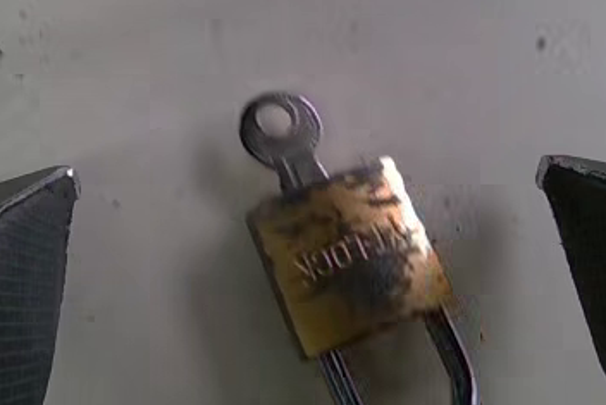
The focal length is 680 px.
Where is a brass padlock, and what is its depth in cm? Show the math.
Location: (350, 259)
Opposite edges: (280, 304), (428, 240)
Size in pixels = sqrt((428 - 280)**2 + (304 - 240)**2) = 161 px
True size ~ 2.3 cm
Depth = focal length * true size / size in pixels = 680 * 2.3 / 161 = 9.7 cm
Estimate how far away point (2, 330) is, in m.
0.072
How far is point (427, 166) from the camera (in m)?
0.110
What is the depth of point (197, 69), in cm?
11.5
